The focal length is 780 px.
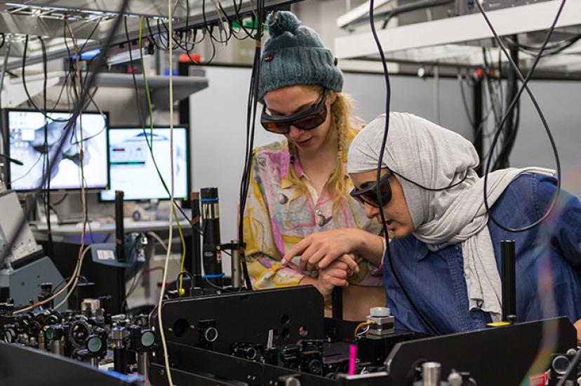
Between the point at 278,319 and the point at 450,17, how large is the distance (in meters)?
2.06

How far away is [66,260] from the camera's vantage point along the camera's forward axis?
2814mm

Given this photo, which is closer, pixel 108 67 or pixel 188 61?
pixel 108 67

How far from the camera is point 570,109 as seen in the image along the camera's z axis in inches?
164

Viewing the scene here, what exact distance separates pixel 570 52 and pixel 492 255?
2.49 m

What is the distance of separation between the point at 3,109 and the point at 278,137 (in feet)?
4.46

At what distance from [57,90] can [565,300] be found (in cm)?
279

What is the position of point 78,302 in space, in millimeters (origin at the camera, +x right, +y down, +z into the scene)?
(-493, 254, 1815)

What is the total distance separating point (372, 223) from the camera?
1832mm

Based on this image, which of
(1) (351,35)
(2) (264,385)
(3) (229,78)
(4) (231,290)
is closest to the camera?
(2) (264,385)

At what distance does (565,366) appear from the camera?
3.34 ft

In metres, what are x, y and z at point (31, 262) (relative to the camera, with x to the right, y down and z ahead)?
(-0.62, 0.17, 1.87)

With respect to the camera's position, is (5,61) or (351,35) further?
(351,35)

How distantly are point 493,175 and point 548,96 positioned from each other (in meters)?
2.88

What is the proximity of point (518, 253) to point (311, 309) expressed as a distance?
43 cm

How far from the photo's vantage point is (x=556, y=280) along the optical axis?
4.78 feet

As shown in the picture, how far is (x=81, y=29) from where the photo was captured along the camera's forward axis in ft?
6.24

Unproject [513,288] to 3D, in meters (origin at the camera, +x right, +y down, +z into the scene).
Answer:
(0.34, 0.15, 1.18)

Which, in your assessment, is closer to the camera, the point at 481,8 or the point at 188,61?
the point at 481,8

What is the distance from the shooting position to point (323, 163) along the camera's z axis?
1.92 m

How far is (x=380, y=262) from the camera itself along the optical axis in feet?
5.76

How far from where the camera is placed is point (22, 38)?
7.36 feet

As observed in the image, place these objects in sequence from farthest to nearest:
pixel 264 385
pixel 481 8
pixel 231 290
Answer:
pixel 231 290, pixel 481 8, pixel 264 385
